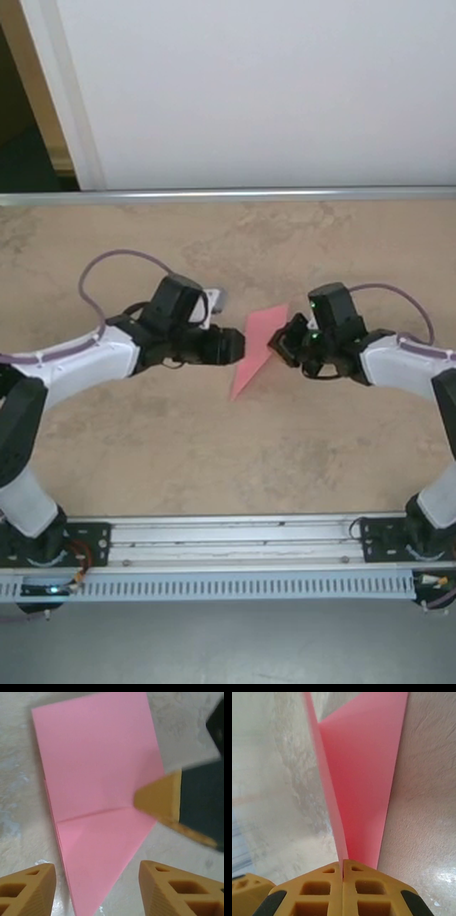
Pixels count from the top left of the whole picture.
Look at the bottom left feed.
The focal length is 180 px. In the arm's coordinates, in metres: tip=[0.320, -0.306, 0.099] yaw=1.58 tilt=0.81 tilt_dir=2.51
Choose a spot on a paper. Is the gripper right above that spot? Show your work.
Paper: pixel (96, 781)
Spot straight below the gripper: (47, 853)
Gap right in the picture ≈ 0.026 m
Gap up in the picture ≈ 0.061 m
Picture right, in the arm's axes = (cos(yaw), sin(yaw)) = (cos(1.58), sin(1.58)) = (-0.009, 1.000)
Picture up, in the arm's axes = (-sin(yaw), cos(yaw)) = (-1.000, -0.009)
Move = gap right · picture right + gap up · picture up = 0.026 · (-0.009, 1.000) + 0.061 · (-1.000, -0.009) = (-0.061, 0.025) m
New position = tip + move = (0.320, -0.306) + (-0.061, 0.025) = (0.259, -0.281) m
Distance to move = √((-0.061)² + 0.025²) = 0.066 m
Lined up (within 0.02 m)? 0.066 ≥ 0.02, so no
